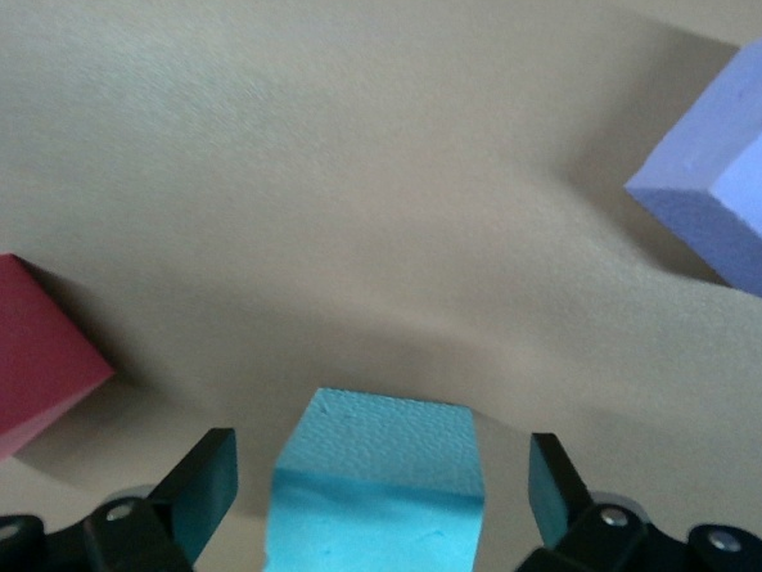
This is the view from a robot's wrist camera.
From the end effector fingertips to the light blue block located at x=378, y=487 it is 2.9 centimetres.
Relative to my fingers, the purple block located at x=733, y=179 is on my right.
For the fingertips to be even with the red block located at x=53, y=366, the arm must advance 1.0 centimetres.
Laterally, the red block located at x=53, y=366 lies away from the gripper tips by 11.6 centimetres to the left.
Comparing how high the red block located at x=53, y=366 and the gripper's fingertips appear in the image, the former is higher.
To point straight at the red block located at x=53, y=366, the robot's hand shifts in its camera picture up.
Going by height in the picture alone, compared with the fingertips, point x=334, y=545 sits lower.
